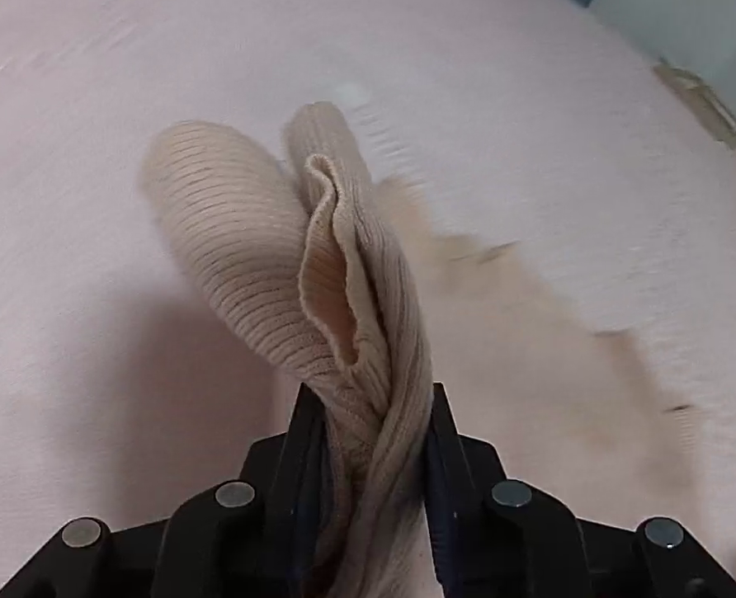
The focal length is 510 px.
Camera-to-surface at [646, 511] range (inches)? 10.5
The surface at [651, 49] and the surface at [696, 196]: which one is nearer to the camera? surface at [696, 196]
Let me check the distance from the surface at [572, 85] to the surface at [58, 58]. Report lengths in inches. 27.2
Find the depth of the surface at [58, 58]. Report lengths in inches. 11.3
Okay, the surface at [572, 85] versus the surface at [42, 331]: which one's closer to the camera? surface at [42, 331]
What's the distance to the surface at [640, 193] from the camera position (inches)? 22.3
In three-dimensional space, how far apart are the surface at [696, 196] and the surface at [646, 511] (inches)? 24.6
